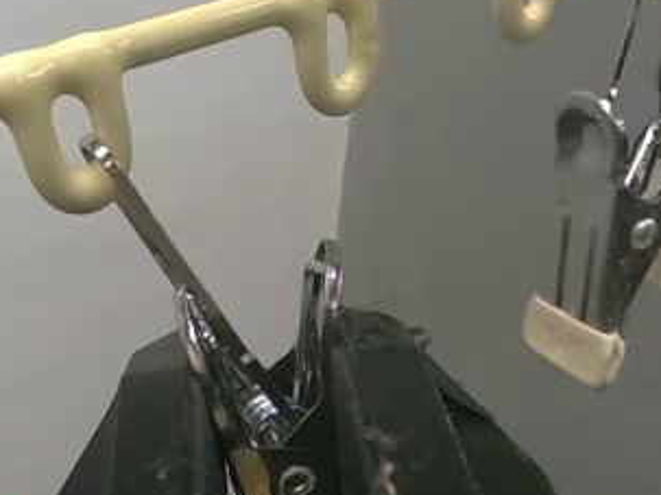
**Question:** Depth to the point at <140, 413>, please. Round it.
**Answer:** 0.08 m

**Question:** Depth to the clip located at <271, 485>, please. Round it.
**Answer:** 0.09 m

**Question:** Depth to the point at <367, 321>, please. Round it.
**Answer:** 0.09 m

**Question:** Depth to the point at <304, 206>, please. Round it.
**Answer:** 1.05 m

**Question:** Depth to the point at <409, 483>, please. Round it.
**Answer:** 0.07 m

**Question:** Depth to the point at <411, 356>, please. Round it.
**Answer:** 0.09 m

